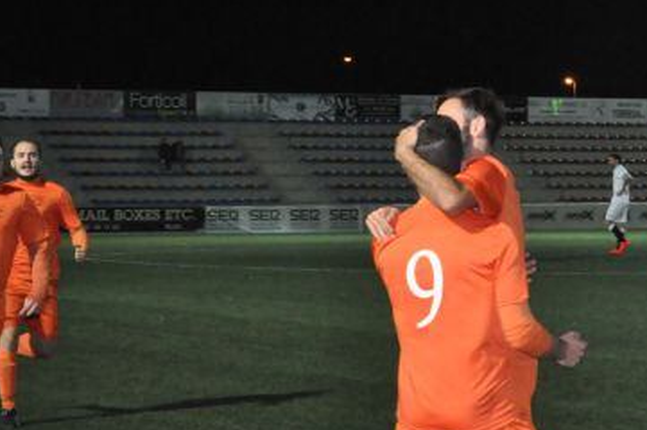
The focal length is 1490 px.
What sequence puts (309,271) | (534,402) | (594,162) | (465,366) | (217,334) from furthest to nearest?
(594,162), (309,271), (217,334), (534,402), (465,366)

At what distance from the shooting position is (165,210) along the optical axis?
183 feet

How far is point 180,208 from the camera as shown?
5596 cm

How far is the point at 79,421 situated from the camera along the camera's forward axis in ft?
35.0

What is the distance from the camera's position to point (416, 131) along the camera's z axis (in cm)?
460

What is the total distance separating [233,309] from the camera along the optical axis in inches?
798

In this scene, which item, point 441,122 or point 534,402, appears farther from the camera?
point 534,402

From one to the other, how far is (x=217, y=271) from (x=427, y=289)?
24692 millimetres

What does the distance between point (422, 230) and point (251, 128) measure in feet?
205

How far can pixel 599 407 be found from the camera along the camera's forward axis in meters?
10.9

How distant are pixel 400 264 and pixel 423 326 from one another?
0.67ft

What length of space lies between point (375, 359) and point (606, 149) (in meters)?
57.3

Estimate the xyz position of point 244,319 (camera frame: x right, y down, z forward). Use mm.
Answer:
(-994, 1323, 18776)

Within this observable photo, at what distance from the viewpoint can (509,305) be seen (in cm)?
442

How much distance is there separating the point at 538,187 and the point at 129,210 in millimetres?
19312

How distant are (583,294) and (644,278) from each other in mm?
4115

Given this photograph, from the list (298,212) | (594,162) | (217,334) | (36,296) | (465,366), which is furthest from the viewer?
(594,162)

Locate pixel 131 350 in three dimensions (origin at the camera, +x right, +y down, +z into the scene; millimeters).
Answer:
(-1985, 1401, 15411)

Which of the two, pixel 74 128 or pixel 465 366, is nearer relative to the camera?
pixel 465 366

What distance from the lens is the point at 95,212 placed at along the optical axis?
179ft

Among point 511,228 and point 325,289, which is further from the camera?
point 325,289

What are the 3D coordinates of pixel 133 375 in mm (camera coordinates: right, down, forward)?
(-1704, 1439, 13346)

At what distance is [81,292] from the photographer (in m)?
23.5
